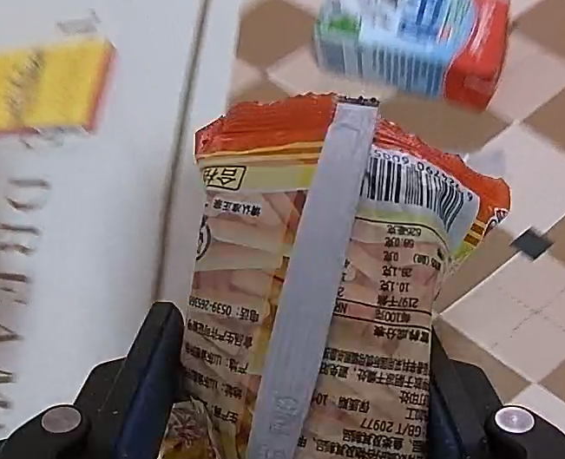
the surface at x=220, y=200 distance from lens = 10cm
the upright snack bag located at x=334, y=311 depth value = 9cm
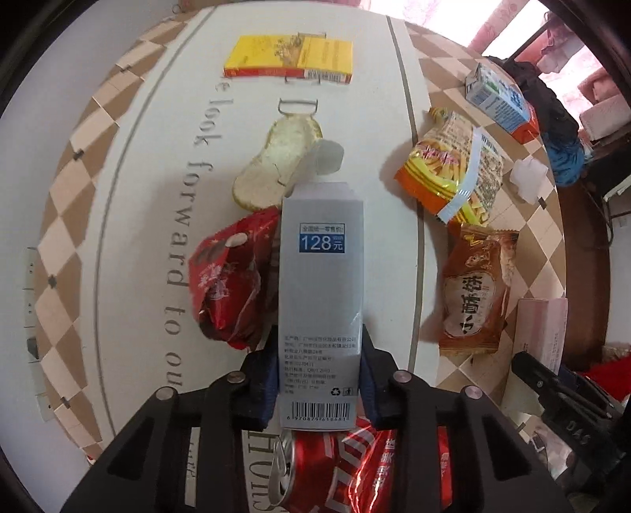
the pale bread-like slice located at x=271, y=170 distance from lens = 14cm
the brown biscuit packet located at x=474, y=293 depth value = 13cm
